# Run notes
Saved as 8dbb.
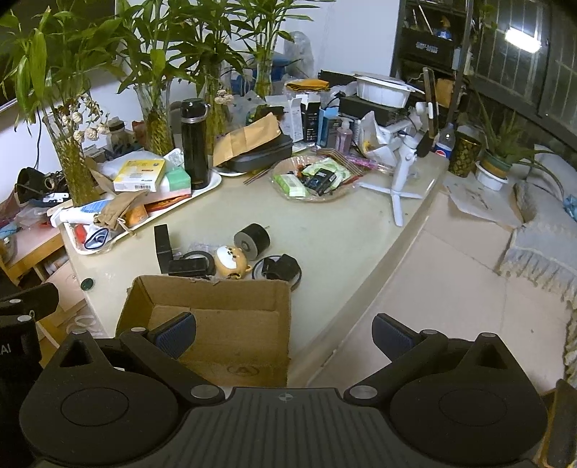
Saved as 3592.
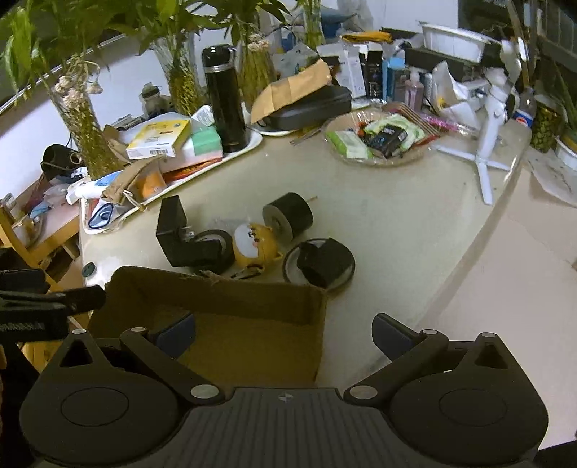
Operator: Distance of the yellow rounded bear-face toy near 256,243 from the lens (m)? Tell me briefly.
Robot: 0.317 m, roughly.
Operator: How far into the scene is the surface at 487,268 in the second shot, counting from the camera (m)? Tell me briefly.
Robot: Around 0.338 m.
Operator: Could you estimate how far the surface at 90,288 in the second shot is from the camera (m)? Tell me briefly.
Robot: The camera is 0.159 m from the surface at 90,288 in the second shot.
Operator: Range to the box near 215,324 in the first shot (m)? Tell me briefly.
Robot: Looks like 0.398 m.
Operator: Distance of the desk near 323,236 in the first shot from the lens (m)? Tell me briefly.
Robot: The desk near 323,236 in the first shot sits about 0.577 m away.
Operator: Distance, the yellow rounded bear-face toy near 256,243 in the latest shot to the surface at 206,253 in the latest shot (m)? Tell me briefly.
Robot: I get 0.065 m.
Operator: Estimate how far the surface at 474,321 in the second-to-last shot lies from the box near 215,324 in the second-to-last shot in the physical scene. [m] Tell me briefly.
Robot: I get 1.106 m.
